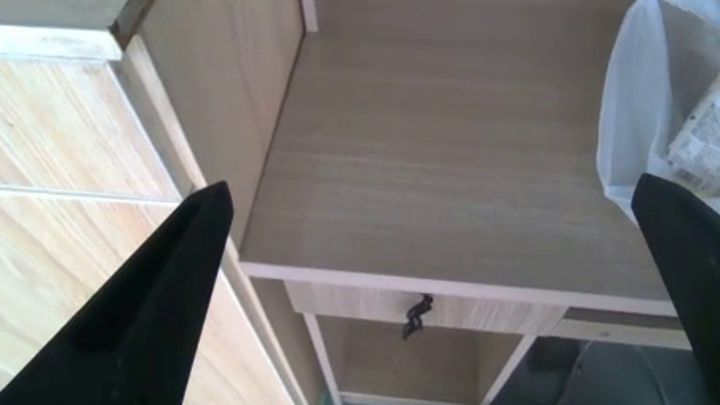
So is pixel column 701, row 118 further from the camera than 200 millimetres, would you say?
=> Yes
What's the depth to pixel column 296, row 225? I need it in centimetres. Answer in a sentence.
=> Relative to the camera, pixel column 296, row 225 sits at a depth of 48.9 centimetres.
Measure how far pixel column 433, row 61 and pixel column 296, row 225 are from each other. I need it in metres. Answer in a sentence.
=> The vector from pixel column 433, row 61 to pixel column 296, row 225 has a length of 0.262 metres.
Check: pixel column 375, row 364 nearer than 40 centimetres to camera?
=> No
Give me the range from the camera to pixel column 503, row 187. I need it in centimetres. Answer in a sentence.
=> From where the picture was taken, pixel column 503, row 187 is about 51.0 centimetres away.
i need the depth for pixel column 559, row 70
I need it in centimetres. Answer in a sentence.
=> The z-distance from the camera to pixel column 559, row 70 is 60.5 centimetres.
